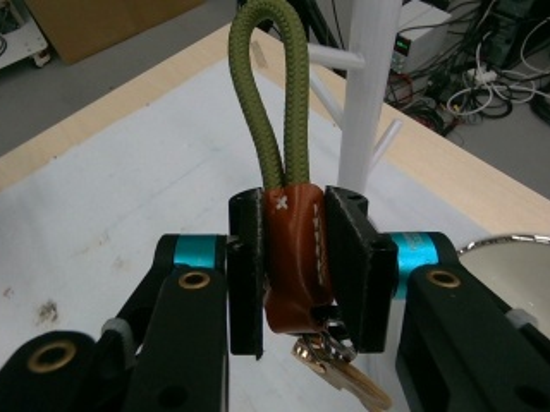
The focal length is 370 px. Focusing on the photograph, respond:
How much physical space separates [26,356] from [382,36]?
0.169 meters

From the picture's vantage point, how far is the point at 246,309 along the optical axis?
0.263 ft

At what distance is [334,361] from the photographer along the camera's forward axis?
0.321ft

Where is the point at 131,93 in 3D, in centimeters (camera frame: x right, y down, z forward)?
(-20.0, -15.7, 51.0)

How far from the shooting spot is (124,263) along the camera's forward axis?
1.124ft

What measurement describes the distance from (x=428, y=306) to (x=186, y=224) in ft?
1.038

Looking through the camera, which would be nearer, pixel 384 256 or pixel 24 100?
pixel 384 256

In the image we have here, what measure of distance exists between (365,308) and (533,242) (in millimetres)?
181

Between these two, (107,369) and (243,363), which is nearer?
(107,369)

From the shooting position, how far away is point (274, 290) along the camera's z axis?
9.6 centimetres

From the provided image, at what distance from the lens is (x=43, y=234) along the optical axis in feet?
1.211

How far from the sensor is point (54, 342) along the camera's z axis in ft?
0.180

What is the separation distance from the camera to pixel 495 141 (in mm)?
1207

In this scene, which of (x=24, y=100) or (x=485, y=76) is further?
(x=24, y=100)

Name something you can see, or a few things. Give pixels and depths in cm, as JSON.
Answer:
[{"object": "key fob", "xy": [293, 258], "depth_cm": 9.4}, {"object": "white stand", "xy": [366, 110], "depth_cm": 19.6}, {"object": "brass key", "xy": [342, 378], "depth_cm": 10.1}]

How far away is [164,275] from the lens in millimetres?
78

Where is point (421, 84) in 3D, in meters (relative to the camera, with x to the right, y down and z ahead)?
(0.528, -0.437, 1.371)

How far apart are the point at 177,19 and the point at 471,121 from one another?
53.48 inches
